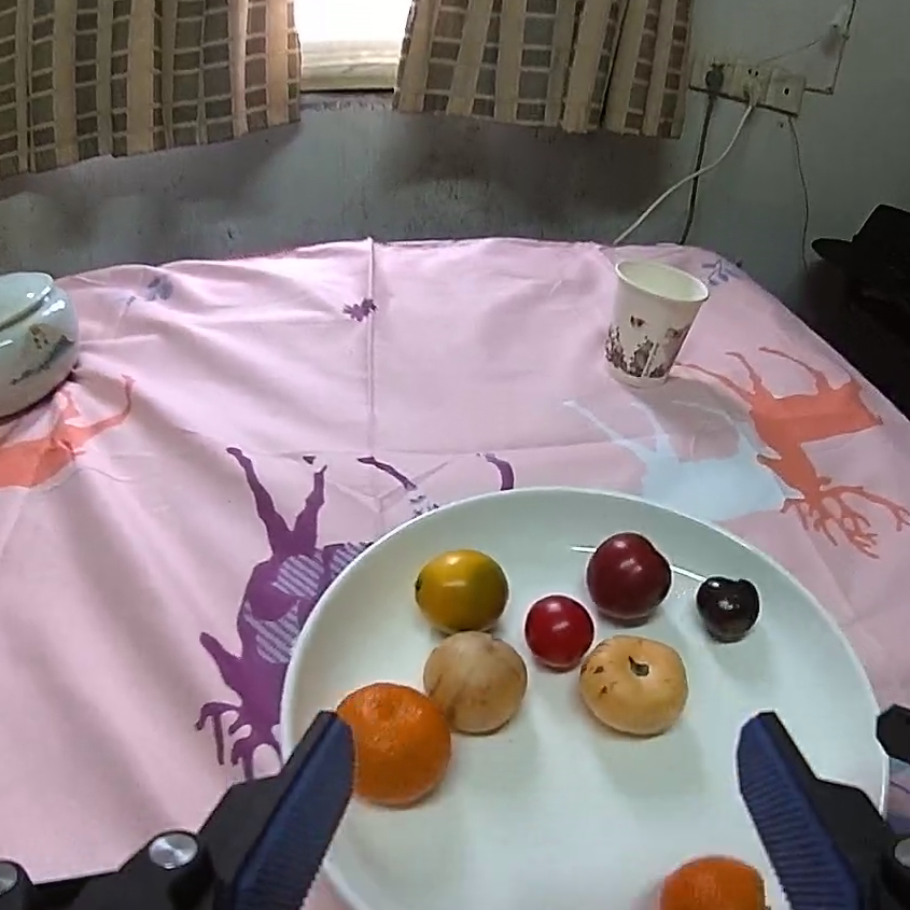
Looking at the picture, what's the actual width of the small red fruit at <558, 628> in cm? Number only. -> 3.0
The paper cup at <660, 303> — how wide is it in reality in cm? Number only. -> 5.7
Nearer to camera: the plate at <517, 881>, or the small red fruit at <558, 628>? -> plate
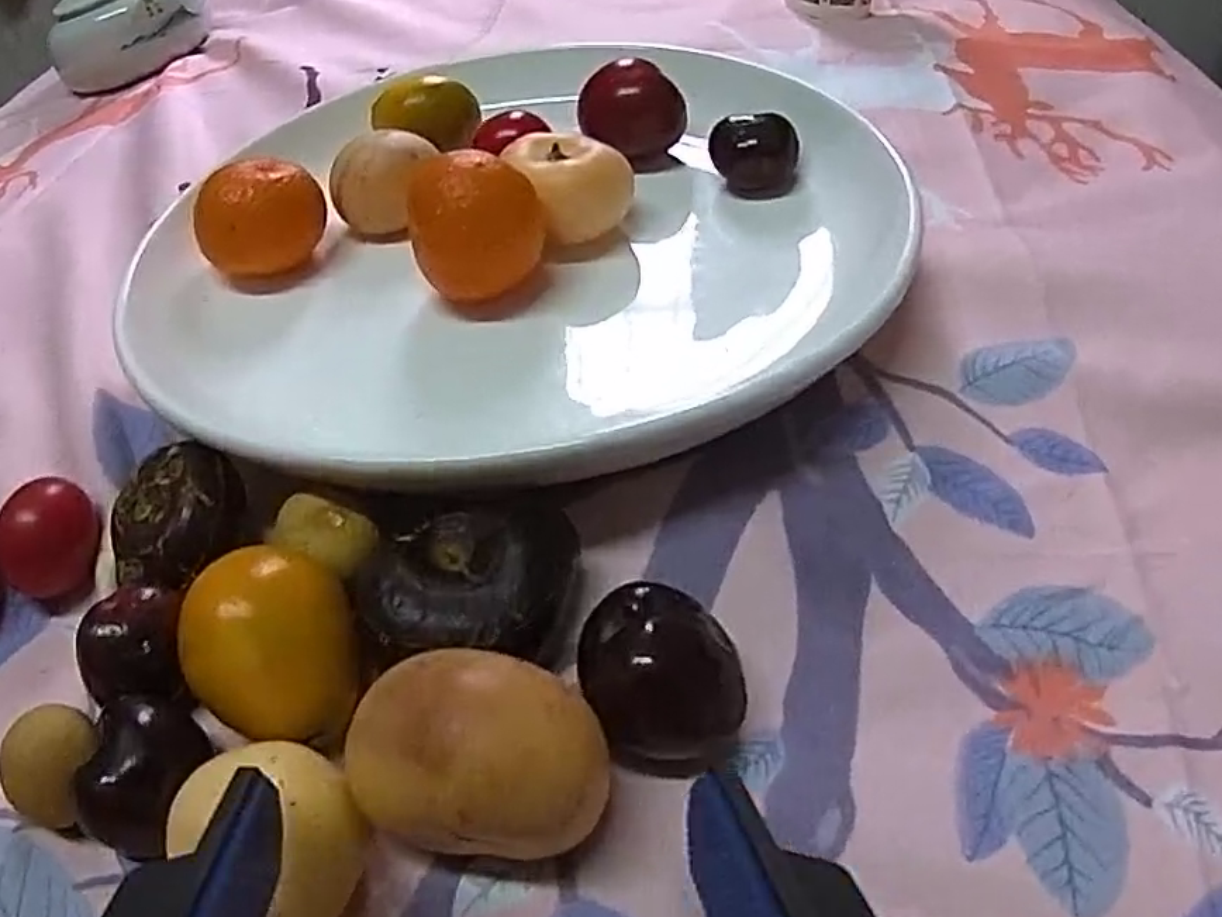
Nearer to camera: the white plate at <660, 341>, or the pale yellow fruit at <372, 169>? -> white plate
